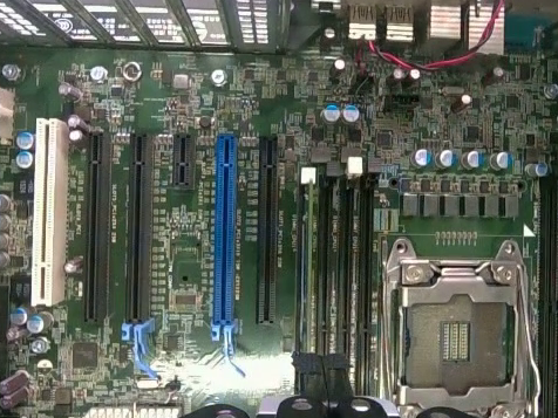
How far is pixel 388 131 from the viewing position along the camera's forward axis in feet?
0.757

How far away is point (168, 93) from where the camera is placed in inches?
9.01

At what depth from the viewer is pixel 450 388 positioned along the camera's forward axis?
0.750 feet

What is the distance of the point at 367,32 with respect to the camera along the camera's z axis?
214mm

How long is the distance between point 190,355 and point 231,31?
0.506ft

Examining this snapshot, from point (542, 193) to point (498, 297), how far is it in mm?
59

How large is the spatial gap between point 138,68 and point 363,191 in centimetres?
12.6

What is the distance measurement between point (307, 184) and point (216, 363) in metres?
0.099

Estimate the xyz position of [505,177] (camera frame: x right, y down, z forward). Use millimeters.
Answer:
(117, -16, 232)

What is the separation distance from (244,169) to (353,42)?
0.081 metres

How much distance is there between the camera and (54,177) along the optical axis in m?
0.214

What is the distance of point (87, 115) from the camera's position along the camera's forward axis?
22.6 cm

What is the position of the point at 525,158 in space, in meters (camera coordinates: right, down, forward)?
(0.127, -0.026, 0.231)

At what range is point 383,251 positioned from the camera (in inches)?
9.07

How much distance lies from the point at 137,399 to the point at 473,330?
17.0 cm

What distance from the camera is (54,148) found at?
21.5 centimetres

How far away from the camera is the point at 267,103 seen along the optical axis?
23.0 cm

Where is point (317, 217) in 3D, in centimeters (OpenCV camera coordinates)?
(1.9, 0.4, 22.9)
